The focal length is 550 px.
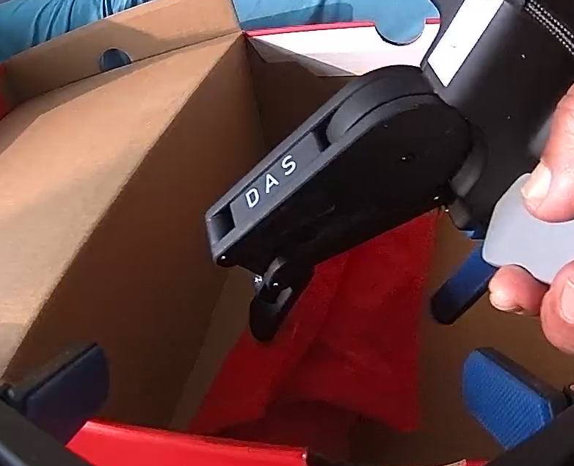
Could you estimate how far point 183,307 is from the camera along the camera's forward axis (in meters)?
0.28

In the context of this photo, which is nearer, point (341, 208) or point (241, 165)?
point (341, 208)

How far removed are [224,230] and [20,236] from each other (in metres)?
0.11

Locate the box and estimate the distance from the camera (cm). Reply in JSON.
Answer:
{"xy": [62, 190], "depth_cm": 24.4}

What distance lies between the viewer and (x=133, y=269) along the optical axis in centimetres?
23.4

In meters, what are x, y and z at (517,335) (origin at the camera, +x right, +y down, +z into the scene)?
(0.128, 0.058, 0.284)

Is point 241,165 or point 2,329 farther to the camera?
point 241,165

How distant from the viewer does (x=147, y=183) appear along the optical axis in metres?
0.25

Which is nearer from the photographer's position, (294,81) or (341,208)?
(341,208)

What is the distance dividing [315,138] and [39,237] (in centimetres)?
13.1

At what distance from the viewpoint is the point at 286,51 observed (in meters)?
0.39

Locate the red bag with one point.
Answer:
(354, 352)

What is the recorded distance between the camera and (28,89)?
1.464ft

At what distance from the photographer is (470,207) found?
0.17m

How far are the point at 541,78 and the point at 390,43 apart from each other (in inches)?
10.46

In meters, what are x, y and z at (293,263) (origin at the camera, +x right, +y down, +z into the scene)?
(0.002, 0.010, 0.178)

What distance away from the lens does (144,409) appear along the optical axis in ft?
0.77

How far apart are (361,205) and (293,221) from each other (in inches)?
0.81

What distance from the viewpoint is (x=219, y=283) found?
334 mm
